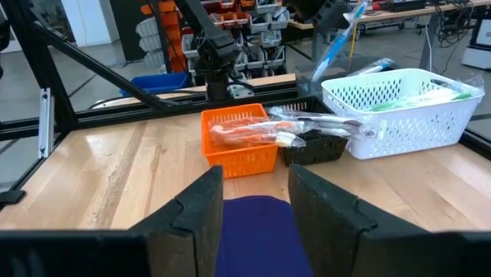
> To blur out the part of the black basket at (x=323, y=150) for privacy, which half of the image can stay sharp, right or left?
left
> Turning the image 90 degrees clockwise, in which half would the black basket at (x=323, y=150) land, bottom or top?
bottom
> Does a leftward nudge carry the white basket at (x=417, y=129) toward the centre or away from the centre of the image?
toward the centre
